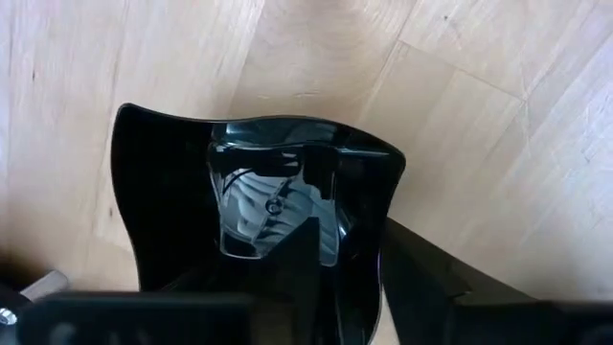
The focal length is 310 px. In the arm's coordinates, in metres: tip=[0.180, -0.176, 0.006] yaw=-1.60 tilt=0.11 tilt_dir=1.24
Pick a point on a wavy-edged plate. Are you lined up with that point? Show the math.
Wavy-edged plate: pixel (260, 211)
Spot straight below the gripper: (337, 229)
Error right in the picture ≈ -0.027 m
Error up in the picture ≈ 0.006 m
Picture right, in the arm's axes = (cos(yaw), sin(yaw)) = (cos(-1.60), sin(-1.60)) = (-0.029, -1.000)
Picture up, in the arm's axes = (-sin(yaw), cos(yaw)) = (1.000, -0.029)
Move = error right × picture right + error up × picture up = -0.027 × (-0.029, -1.000) + 0.006 × (1.000, -0.029) = (0.007, 0.027) m
New position = tip + move = (0.180, -0.176) + (0.007, 0.027) = (0.187, -0.149) m
Distance to move = √(0.007² + 0.027²) = 0.028 m
Lined up (within 0.02 m)? 0.028 ≥ 0.02, so no
